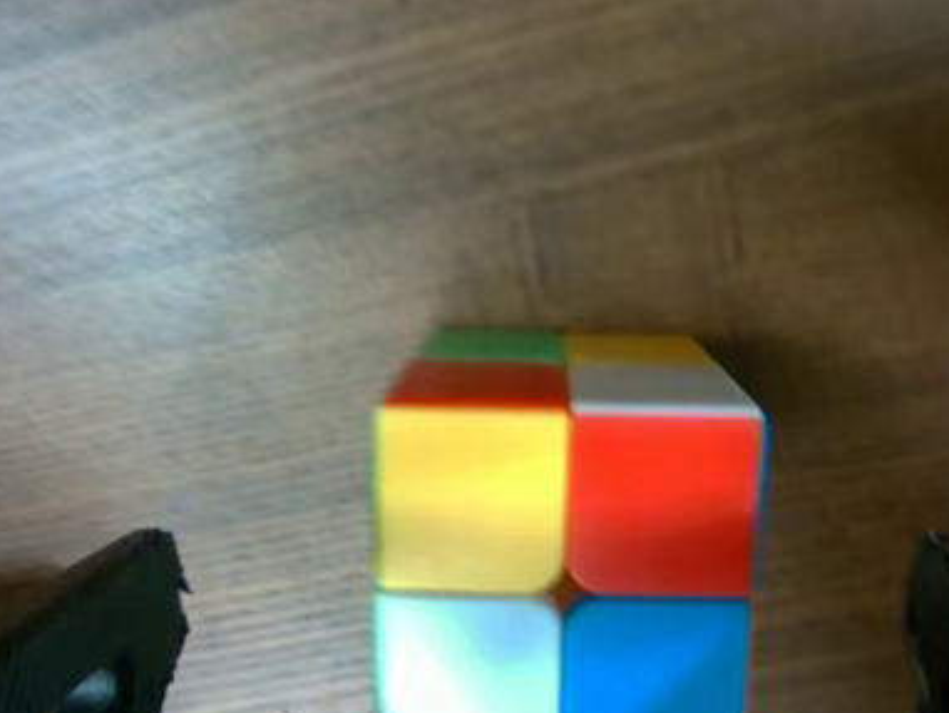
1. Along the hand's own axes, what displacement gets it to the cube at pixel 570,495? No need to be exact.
0 centimetres to the right, 0 centimetres up, 1 centimetre forward
